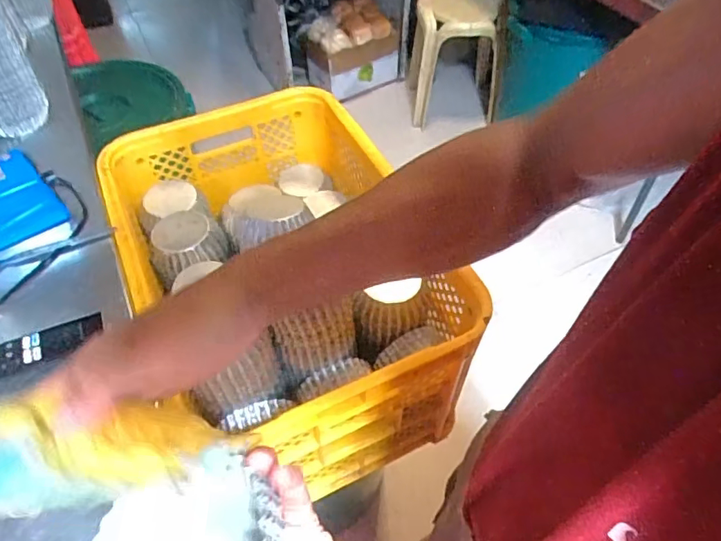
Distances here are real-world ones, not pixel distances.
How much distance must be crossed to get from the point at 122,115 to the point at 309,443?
1186 millimetres

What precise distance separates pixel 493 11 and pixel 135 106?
1225mm

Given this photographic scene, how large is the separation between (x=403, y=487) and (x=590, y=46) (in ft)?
4.615

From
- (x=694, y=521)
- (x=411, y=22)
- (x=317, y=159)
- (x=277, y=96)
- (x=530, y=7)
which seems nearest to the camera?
(x=694, y=521)

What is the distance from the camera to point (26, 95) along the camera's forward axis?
0.734 metres

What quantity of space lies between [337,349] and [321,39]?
187.6cm

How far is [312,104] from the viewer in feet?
2.775

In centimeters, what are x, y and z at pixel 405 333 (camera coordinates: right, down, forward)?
(5.8, 8.1, 68.4)

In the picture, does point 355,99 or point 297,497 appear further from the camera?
point 355,99

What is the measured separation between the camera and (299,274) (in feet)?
1.041

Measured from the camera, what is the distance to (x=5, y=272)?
60.4 centimetres

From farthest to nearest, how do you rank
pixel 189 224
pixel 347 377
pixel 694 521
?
pixel 189 224, pixel 347 377, pixel 694 521

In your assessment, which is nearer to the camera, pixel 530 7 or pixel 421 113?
pixel 530 7

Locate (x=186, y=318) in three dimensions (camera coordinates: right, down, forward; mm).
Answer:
(-92, 25, 279)

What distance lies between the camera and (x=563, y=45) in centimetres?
162.7

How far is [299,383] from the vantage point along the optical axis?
0.648 metres

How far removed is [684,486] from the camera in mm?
198

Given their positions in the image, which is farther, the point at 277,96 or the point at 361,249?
the point at 277,96

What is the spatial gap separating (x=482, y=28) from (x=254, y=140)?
4.353 ft

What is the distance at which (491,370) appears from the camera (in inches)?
40.18

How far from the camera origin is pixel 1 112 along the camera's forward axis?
0.731 metres

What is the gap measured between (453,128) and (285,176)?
52.23 inches

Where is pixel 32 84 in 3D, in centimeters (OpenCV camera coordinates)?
(-45.9, -26.1, 73.9)
